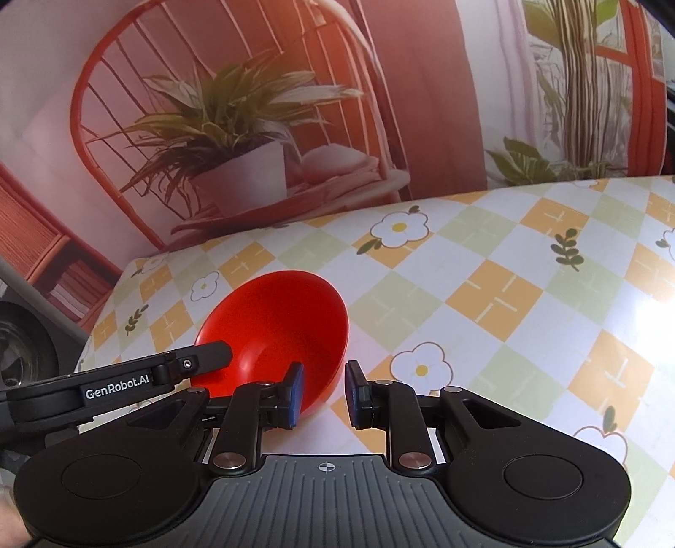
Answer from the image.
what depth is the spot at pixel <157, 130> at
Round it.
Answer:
I'd say 0.33 m.
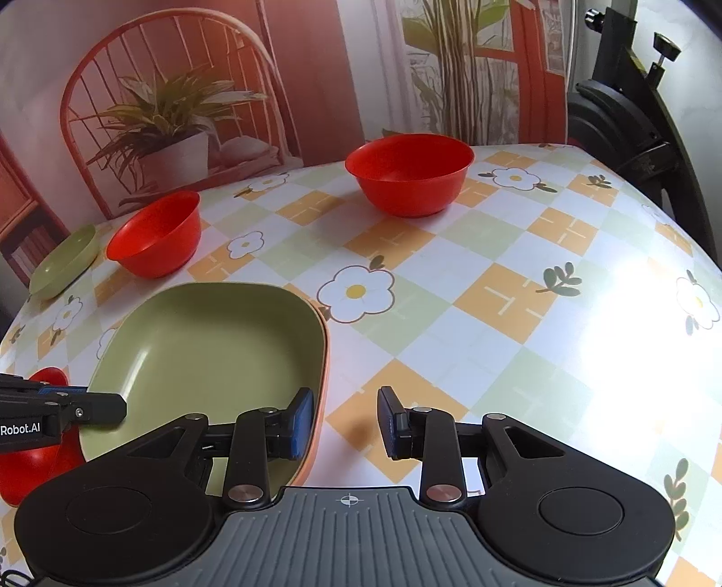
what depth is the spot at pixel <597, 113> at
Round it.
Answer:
I'd say 0.44 m.
